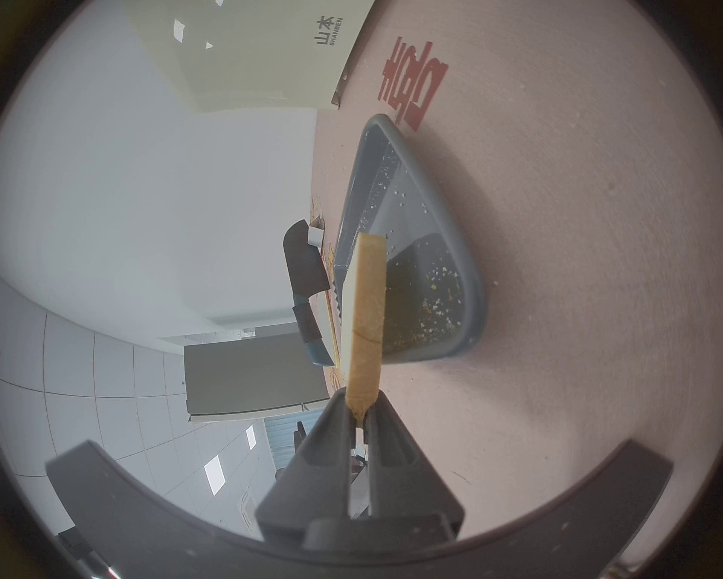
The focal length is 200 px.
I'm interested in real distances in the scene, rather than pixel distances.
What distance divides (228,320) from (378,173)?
1.621 m

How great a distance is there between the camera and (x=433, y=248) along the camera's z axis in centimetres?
6.9

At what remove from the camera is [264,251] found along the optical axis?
707 mm

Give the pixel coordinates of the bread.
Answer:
(363, 317)

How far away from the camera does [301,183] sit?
1.561 ft

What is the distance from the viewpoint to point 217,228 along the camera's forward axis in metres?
0.529

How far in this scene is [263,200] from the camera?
49.7 cm

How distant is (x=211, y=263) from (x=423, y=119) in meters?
0.886

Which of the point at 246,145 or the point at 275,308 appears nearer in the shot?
the point at 246,145

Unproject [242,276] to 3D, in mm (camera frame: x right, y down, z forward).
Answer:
(-556, -58, 832)

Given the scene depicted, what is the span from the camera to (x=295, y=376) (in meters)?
1.141

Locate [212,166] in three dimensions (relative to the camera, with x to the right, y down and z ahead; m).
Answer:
(-0.346, -0.285, 0.339)

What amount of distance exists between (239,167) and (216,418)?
1358mm

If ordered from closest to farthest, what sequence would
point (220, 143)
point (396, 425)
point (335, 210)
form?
point (396, 425), point (335, 210), point (220, 143)

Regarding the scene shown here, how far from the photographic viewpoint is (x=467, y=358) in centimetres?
6.2

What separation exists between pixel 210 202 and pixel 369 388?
62.6 centimetres

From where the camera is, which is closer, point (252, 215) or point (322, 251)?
point (322, 251)

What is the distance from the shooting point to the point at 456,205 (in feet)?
0.191
